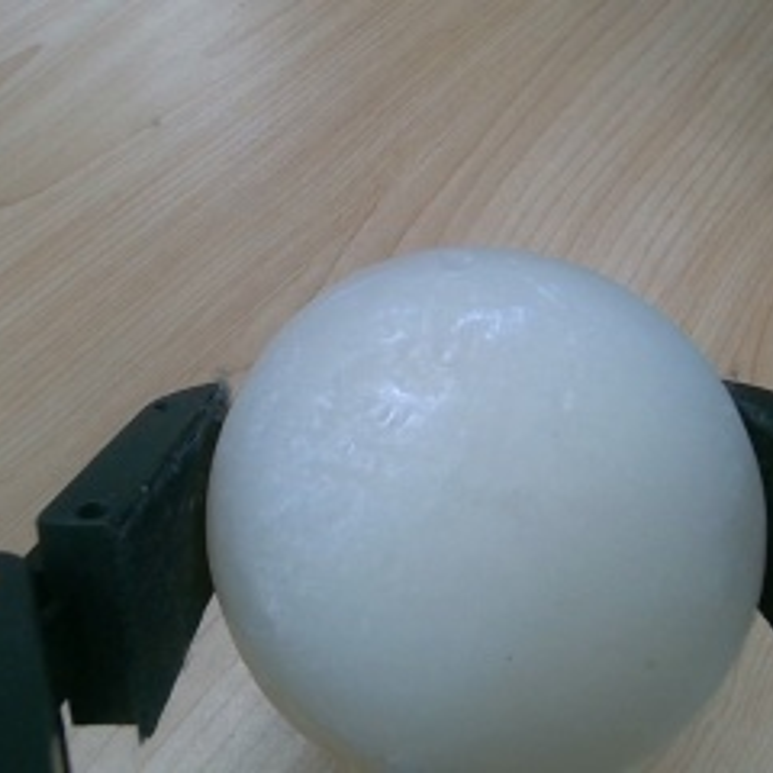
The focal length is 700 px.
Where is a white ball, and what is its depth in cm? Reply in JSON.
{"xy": [487, 510], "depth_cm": 6.8}
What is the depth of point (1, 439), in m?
0.186
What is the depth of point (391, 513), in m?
0.068
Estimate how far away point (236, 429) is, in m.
0.079
